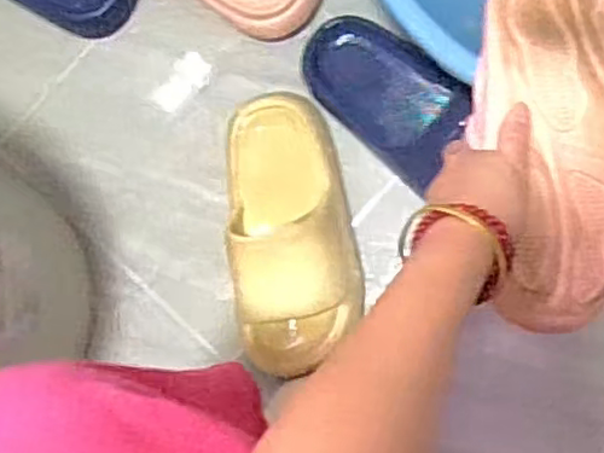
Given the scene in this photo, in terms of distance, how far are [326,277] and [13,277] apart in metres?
0.247

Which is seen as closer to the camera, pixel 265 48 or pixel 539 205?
pixel 539 205

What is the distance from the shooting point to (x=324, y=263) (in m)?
0.682

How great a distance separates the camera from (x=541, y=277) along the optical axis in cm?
43.8

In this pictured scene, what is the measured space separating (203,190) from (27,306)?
213mm

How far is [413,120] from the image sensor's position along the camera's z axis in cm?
71.6

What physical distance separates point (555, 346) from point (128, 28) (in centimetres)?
51.3

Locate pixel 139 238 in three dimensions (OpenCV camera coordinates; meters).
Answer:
(-0.155, 0.012, 0.784)

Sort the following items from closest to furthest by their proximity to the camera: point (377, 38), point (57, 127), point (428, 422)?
point (428, 422)
point (377, 38)
point (57, 127)

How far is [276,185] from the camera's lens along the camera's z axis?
0.720 m

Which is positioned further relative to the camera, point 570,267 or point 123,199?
point 123,199

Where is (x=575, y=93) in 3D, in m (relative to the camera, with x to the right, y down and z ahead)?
(0.174, -0.085, 0.473)

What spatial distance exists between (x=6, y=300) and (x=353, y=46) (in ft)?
1.159

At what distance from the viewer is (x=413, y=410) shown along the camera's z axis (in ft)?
1.061

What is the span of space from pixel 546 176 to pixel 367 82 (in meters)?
0.287

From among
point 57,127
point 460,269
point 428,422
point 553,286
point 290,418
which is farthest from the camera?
point 57,127

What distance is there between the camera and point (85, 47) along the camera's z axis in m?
0.784

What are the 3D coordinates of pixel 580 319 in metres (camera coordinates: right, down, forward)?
(0.164, 0.055, 0.437)

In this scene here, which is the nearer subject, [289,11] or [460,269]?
[460,269]

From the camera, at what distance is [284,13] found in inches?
28.81

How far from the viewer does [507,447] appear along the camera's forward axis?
2.174 ft

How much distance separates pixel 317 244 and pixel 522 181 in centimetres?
26.8

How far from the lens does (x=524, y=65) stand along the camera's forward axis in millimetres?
474
